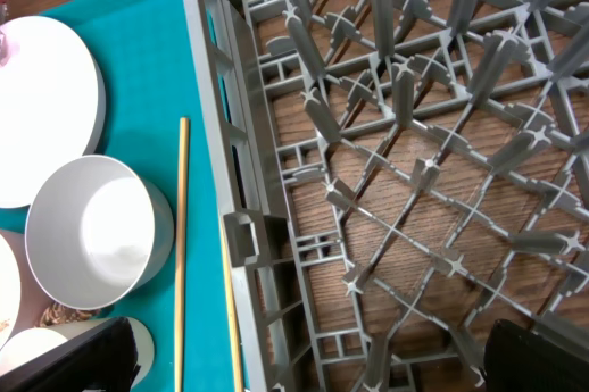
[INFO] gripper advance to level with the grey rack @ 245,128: 177 mm
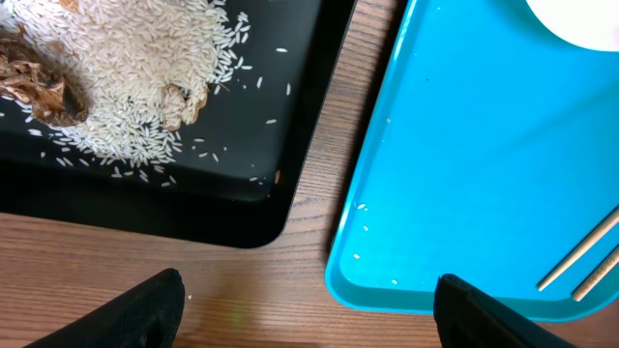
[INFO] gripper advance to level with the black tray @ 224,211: 121 mm
